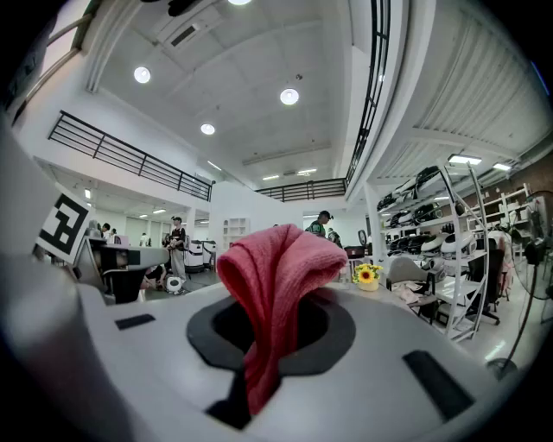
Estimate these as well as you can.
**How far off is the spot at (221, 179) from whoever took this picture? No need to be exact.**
252 inches.

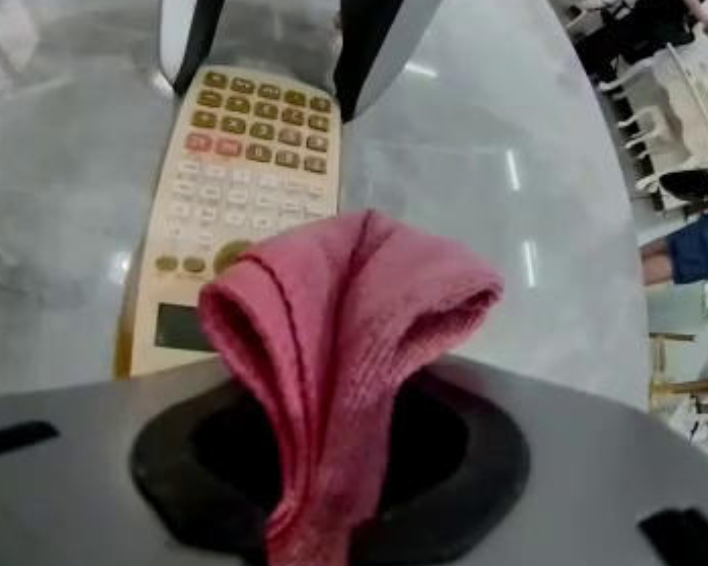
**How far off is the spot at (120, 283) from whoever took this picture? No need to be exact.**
4 inches.

